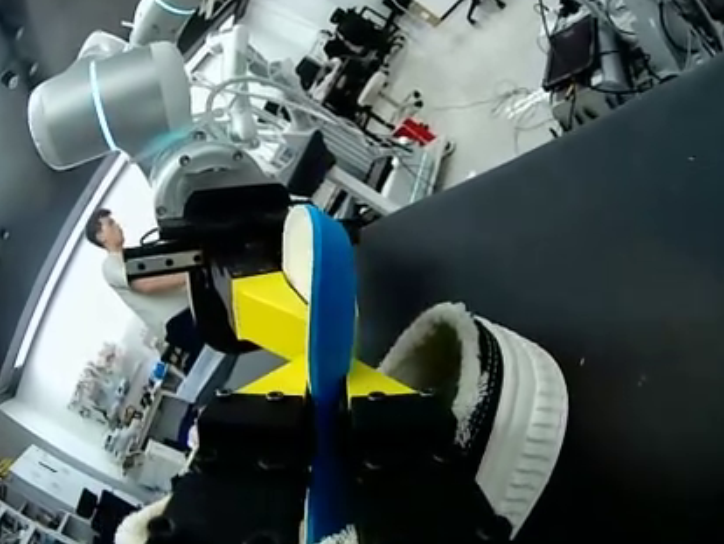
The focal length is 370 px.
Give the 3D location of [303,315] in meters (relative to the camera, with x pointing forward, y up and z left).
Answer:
(0.119, -0.014, 0.019)

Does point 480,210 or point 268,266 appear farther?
point 480,210

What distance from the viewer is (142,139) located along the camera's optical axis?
283 millimetres

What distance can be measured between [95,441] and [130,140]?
4731 millimetres

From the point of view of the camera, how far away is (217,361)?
1.44 m

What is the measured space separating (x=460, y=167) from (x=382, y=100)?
161.0 centimetres

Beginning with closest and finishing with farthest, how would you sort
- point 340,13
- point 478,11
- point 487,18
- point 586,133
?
point 586,133
point 487,18
point 478,11
point 340,13

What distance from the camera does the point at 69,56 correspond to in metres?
2.06

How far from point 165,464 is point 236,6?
6.14 meters

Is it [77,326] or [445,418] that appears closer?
[445,418]

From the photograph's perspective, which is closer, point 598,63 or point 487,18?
point 598,63

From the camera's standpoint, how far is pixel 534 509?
108mm

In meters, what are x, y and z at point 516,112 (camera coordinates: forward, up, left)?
(1.542, 0.732, -0.759)

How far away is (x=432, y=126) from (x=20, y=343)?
4912mm

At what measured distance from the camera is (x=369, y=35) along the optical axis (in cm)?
429.6

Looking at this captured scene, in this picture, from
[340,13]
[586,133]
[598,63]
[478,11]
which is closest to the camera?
[586,133]

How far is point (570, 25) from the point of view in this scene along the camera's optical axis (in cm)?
78.1

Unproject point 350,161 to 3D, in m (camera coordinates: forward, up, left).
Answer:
(1.868, 0.573, 0.055)

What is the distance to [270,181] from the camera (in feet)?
0.69

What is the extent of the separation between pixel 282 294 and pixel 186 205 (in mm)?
96

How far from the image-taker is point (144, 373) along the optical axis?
360.8 centimetres

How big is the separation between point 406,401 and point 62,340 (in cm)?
472.7

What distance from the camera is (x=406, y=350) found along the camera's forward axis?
16.4cm
